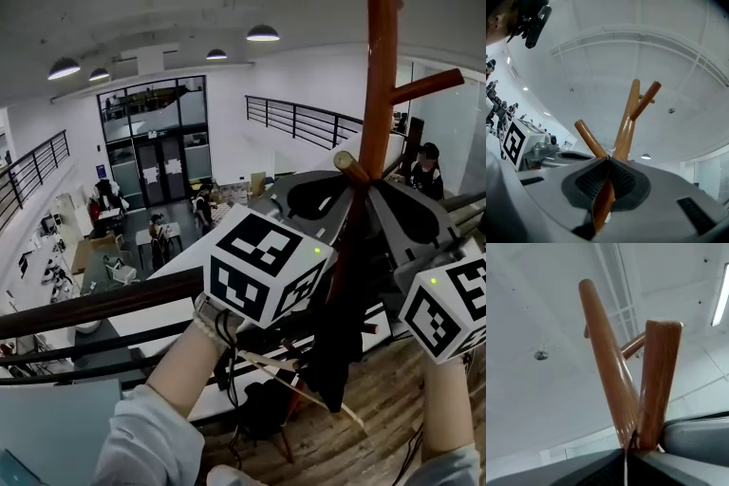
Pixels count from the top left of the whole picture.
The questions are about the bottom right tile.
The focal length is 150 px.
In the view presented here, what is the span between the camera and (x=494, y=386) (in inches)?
120.32

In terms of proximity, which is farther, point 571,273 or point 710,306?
point 710,306

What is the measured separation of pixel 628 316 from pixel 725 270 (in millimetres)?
1647

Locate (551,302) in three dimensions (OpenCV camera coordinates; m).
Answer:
(-0.851, -0.930, 2.149)

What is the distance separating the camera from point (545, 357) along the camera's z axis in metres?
1.994

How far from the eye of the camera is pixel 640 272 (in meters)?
2.003

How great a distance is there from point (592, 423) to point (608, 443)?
6.169ft

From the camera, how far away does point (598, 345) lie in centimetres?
16.6

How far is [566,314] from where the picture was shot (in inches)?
93.30

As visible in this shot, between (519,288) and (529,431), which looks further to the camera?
(529,431)

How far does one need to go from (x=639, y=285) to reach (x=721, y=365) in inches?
95.85

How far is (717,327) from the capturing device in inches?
115.19

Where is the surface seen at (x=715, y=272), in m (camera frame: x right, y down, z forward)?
(1.859, -1.709, 2.002)

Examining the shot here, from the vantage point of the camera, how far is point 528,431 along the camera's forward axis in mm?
3315

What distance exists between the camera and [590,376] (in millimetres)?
3492

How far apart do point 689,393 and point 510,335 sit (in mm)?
3492

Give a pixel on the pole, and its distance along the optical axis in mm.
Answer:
(657, 385), 97 mm

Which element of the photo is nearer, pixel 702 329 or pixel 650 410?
pixel 650 410
